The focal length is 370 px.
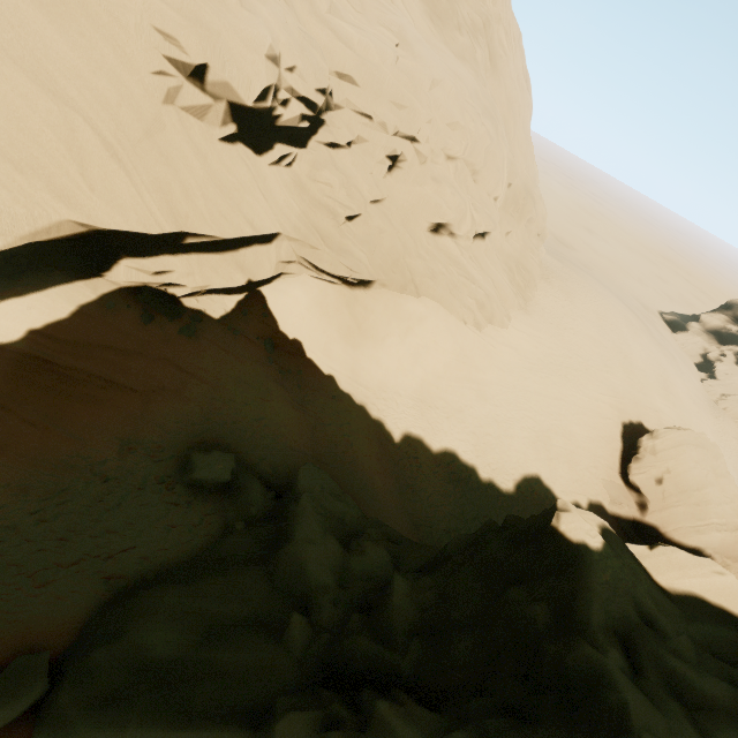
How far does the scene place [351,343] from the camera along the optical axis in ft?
71.0

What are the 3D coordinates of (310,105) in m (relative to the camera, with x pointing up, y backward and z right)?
(11.10, -15.55, -2.45)

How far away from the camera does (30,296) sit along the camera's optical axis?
11.3 meters

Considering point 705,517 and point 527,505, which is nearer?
point 527,505

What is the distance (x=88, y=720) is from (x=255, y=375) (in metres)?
11.8

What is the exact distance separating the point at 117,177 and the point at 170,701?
13.2 metres

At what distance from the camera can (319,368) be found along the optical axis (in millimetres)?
20047

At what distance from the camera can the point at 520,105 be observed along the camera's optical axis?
2880cm

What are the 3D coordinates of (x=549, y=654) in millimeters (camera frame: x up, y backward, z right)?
(-5571, -7203, 3523)

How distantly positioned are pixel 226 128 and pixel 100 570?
14.8 meters

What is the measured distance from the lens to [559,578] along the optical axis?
8297 mm

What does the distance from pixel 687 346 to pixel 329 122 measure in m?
79.1

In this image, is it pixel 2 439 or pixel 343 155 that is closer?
pixel 2 439

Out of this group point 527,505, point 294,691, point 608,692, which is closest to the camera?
point 608,692

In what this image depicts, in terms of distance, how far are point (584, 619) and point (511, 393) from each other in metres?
21.1

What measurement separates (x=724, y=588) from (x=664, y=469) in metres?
22.5

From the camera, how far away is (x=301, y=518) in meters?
11.8

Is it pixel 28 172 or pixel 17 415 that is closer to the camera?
pixel 28 172

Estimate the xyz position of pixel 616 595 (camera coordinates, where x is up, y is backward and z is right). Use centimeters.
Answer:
(-495, -805, 540)

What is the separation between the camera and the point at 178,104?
39.9 ft

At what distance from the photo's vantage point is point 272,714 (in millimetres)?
7469

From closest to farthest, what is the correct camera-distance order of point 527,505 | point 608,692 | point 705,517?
point 608,692 < point 527,505 < point 705,517

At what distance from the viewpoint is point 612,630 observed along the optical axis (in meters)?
7.65
